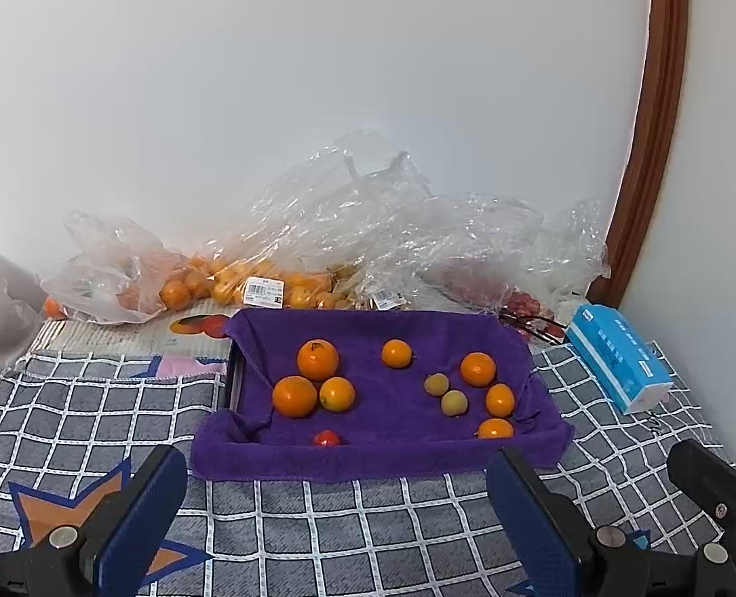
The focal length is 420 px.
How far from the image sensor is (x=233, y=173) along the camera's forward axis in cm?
54.2

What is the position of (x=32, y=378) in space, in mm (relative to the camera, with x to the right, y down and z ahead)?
(-377, 82, 353)

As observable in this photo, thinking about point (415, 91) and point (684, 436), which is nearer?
point (684, 436)

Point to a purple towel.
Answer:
[384,443]

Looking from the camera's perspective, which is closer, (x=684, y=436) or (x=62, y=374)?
(x=62, y=374)

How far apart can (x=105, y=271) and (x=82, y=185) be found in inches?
9.05

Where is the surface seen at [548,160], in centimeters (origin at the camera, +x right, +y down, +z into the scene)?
(30.1, -23.3, 62.4)

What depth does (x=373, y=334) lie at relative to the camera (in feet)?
1.636

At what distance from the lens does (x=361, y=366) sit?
0.461 metres

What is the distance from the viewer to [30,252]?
510 mm

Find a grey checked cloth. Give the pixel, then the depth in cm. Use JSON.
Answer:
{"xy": [344, 577], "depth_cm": 25.5}

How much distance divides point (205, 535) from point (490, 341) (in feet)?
1.291

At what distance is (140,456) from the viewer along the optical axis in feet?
1.030

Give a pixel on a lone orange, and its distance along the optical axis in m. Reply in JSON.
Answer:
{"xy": [397, 354], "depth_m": 0.457}

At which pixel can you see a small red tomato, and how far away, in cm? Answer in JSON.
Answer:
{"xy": [327, 438], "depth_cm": 34.4}

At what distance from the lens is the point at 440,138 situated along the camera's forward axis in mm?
576

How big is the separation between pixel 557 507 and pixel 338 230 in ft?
1.625

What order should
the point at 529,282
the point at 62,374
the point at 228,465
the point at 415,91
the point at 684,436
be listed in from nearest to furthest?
1. the point at 228,465
2. the point at 62,374
3. the point at 684,436
4. the point at 415,91
5. the point at 529,282

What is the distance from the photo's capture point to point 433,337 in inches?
19.92

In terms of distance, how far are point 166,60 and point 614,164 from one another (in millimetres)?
743

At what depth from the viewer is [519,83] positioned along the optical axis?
549mm
